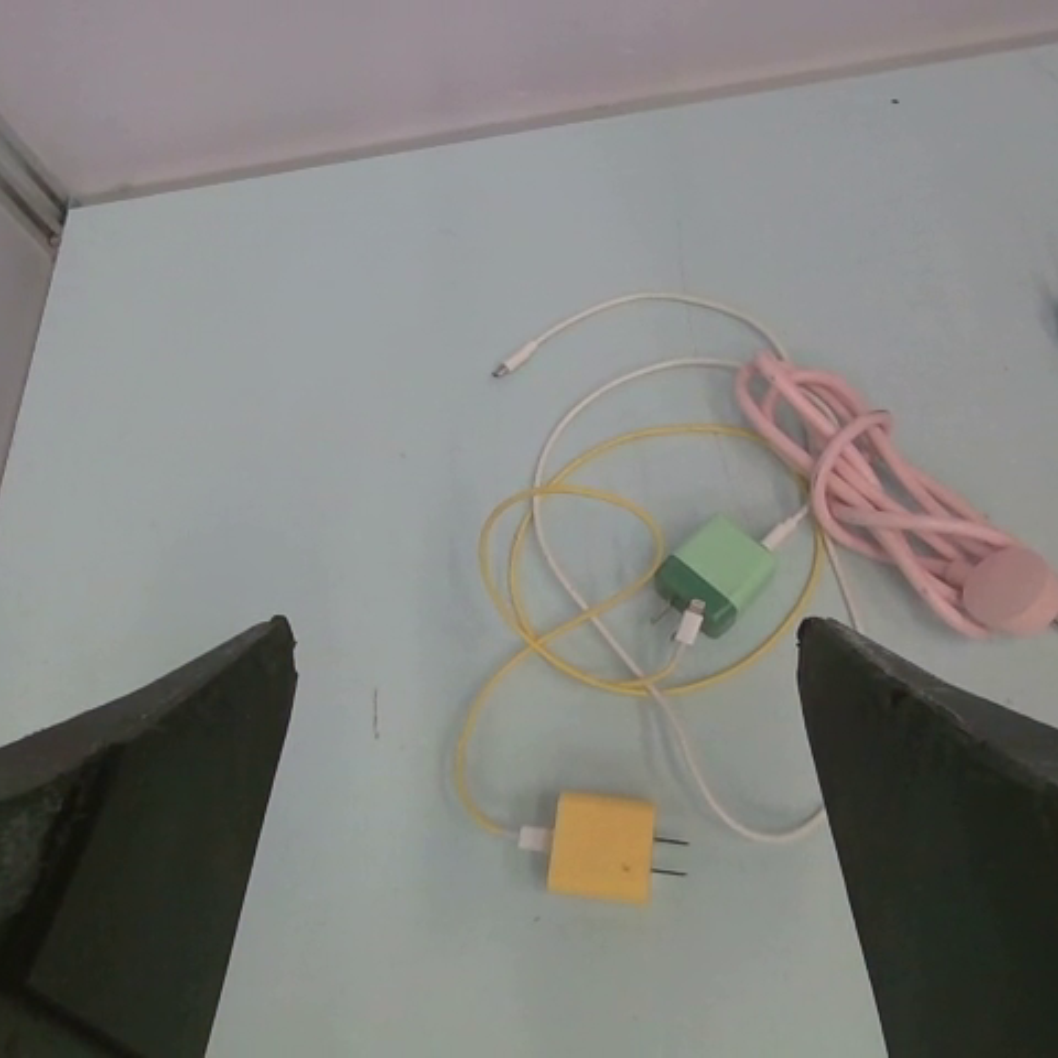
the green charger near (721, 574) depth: 398 millimetres
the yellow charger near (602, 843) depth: 358 millimetres
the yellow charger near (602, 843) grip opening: 42 millimetres
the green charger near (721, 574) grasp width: 42 millimetres
